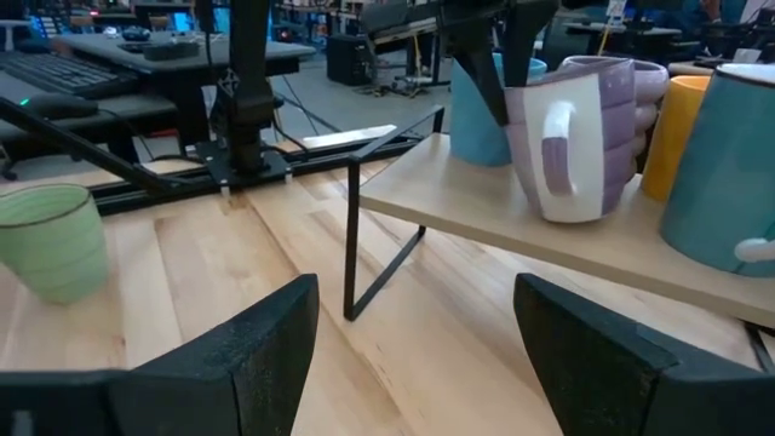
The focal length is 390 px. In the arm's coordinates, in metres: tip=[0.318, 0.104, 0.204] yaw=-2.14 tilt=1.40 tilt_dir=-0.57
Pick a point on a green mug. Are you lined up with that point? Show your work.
Green mug: at (52, 234)
Going straight down, the gripper lands: below the picture
Error right in the picture: about -0.321 m
Error up in the picture: about 0.224 m
Picture right, in the arm's axes = (cos(yaw), sin(yaw)) = (cos(-2.14), sin(-2.14)) = (-0.539, -0.842)
Picture up, in the arm's axes = (-sin(yaw), cos(yaw)) = (0.842, -0.539)
Move = error right * picture right + error up * picture up = -0.321 * (-0.539, -0.842) + 0.224 * (0.842, -0.539) = (0.362, 0.150) m
Goal = tip + move = (0.318, 0.104) + (0.362, 0.150) = (0.680, 0.254) m
Length of the move = sqrt(0.362^2 + 0.150^2) = 0.392 m
Lined up (within 0.02 m)? 0.392 >= 0.02, so no
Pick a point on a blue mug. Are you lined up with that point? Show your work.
Blue mug: at (717, 228)
Going straight down, the gripper lands: below the picture
Error right in the picture: about 0.211 m
Error up in the picture: about 0.135 m
Picture right, in the arm's axes = (cos(yaw), sin(yaw)) = (cos(-2.14), sin(-2.14)) = (-0.539, -0.842)
Picture up, in the arm's axes = (-sin(yaw), cos(yaw)) = (0.842, -0.539)
Move = error right * picture right + error up * picture up = 0.211 * (-0.539, -0.842) + 0.135 * (0.842, -0.539) = (0.000, -0.250) m
Goal = tip + move = (0.318, 0.104) + (0.000, -0.250) = (0.318, -0.146) m
Length of the move = sqrt(0.000^2 + (-0.250)^2) = 0.250 m
Lined up (within 0.02 m)? 0.250 >= 0.02, so no
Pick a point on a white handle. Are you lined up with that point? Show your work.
White handle: at (755, 250)
Going straight down, the gripper lands: below the picture
Error right in the picture: about 0.224 m
Error up in the picture: about 0.118 m
Picture right, in the arm's axes = (cos(yaw), sin(yaw)) = (cos(-2.14), sin(-2.14)) = (-0.539, -0.842)
Picture up, in the arm's axes = (-sin(yaw), cos(yaw)) = (0.842, -0.539)
Move = error right * picture right + error up * picture up = 0.224 * (-0.539, -0.842) + 0.118 * (0.842, -0.539) = (-0.021, -0.252) m
Goal = tip + move = (0.318, 0.104) + (-0.021, -0.252) = (0.297, -0.148) m
Length of the move = sqrt((-0.021)^2 + (-0.252)^2) = 0.253 m
Lined up (within 0.02 m)? 0.253 >= 0.02, so no
